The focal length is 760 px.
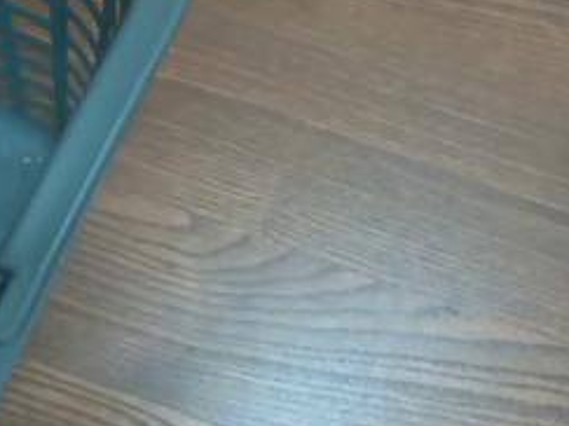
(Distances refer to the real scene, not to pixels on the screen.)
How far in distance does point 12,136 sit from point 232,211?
15.1 cm

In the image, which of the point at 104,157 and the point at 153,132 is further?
the point at 153,132

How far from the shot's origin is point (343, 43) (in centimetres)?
55.3

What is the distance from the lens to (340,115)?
53.8 cm

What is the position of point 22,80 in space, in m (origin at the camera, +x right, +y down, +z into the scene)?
(-0.151, -0.076, 0.428)

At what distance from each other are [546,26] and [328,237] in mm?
235

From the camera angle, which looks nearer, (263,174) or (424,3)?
(263,174)

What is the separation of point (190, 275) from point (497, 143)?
23.6 centimetres

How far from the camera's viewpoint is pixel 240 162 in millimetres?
515

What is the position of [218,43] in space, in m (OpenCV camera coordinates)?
(-0.047, -0.118, 0.535)

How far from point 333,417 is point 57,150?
324 mm

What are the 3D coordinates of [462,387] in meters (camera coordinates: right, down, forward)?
(0.114, 0.114, 0.504)

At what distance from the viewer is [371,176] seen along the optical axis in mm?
530

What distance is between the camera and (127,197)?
0.49m

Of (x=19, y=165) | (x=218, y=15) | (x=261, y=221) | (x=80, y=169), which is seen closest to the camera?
(x=80, y=169)

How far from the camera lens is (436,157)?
0.54 meters

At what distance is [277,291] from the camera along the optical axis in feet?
1.63

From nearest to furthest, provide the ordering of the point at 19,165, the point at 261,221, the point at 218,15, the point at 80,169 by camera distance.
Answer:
1. the point at 80,169
2. the point at 19,165
3. the point at 261,221
4. the point at 218,15

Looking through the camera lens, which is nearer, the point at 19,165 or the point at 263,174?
the point at 19,165

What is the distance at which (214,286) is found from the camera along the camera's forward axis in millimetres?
490

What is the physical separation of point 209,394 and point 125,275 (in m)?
0.09

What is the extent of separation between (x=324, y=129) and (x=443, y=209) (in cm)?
9.8

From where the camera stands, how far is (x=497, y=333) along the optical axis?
0.52m
